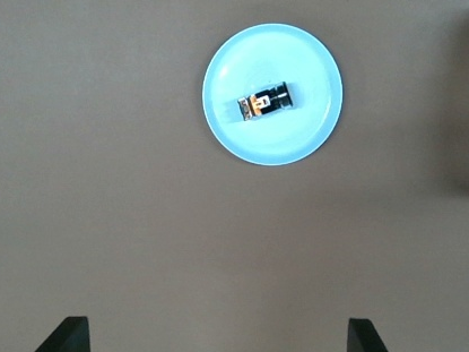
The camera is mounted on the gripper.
Taking x to grow rightward, would the offset dx = x_object - x_centre for the round blue plate at 305,132 be negative or positive?
positive
Of two statements, 'the round blue plate at 305,132 is left of the centre' and 'the round blue plate at 305,132 is right of the centre', which is false, the first or the second?
the first
